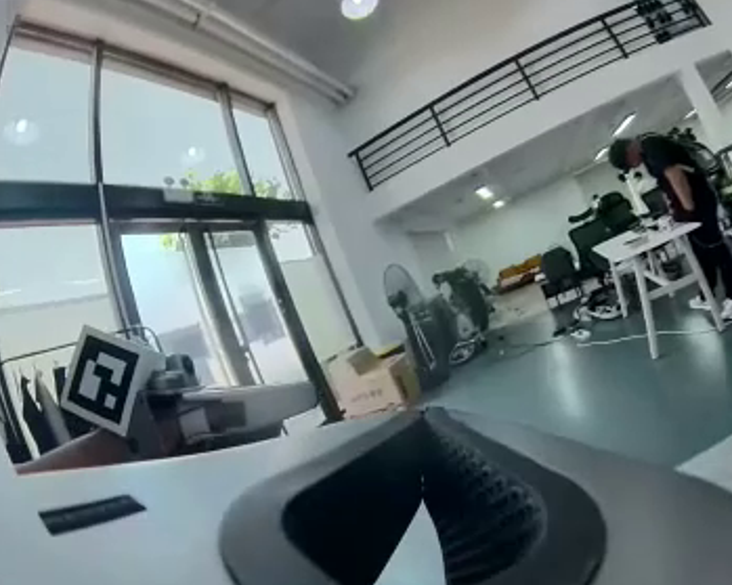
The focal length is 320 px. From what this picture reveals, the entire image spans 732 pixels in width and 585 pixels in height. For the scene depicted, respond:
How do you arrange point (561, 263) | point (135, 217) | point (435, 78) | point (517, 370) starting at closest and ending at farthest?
point (135, 217) → point (517, 370) → point (561, 263) → point (435, 78)

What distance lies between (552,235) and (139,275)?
28.535 ft

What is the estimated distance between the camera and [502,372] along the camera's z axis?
2780 millimetres

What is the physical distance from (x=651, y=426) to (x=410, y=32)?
19.328 feet

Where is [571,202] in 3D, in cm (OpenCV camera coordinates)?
(543.1, -236.1, 712.6)

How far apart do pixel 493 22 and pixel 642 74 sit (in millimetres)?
2351

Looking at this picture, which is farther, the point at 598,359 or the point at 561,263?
the point at 561,263

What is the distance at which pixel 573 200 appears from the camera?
23.238ft

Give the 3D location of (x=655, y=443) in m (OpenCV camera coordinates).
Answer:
(1.211, 0.709, 0.984)

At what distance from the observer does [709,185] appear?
1.192 m

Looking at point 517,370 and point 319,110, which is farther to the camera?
point 319,110

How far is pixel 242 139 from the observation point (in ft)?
12.517

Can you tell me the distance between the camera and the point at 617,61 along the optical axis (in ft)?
8.937

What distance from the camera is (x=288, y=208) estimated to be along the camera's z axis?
391.7 cm

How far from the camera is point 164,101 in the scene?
289.9 centimetres

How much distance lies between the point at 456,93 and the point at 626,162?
10.977ft

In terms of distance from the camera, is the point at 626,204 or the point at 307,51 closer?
the point at 626,204

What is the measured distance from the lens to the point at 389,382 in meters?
3.062

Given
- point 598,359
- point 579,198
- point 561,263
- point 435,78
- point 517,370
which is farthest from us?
point 579,198

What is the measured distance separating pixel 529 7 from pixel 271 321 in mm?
5584

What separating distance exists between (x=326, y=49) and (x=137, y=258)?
5.028m

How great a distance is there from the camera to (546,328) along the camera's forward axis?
331.1 centimetres

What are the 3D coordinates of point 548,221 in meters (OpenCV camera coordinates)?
(4.896, -1.888, 7.533)
